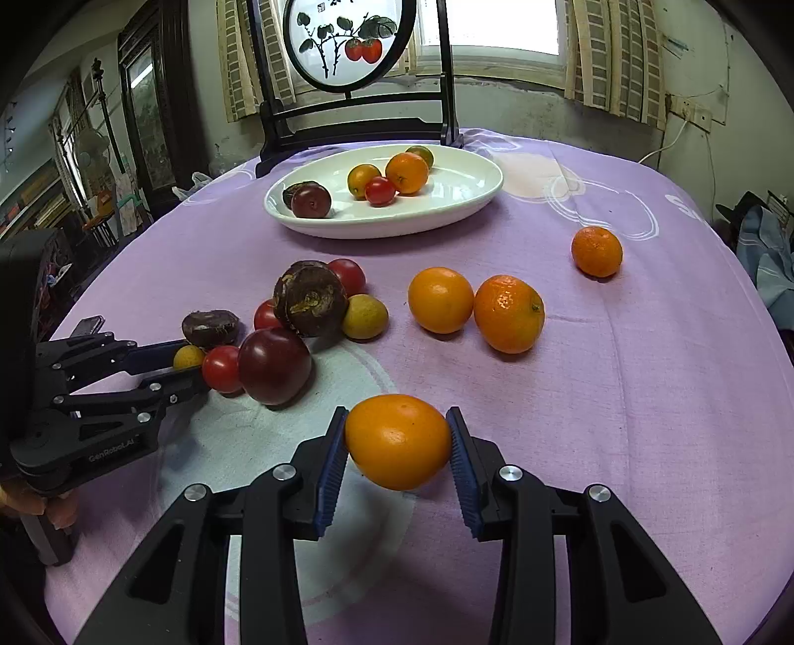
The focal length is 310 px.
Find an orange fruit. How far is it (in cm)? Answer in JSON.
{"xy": [398, 439], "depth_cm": 9.5}
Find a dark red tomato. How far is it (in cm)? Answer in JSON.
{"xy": [219, 368], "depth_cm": 15.0}
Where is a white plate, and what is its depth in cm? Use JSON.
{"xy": [464, 180], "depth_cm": 31.7}
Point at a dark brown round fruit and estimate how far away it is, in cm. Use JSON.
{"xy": [274, 361], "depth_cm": 13.9}
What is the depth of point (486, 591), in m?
0.087
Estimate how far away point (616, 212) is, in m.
0.259
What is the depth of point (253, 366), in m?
0.138
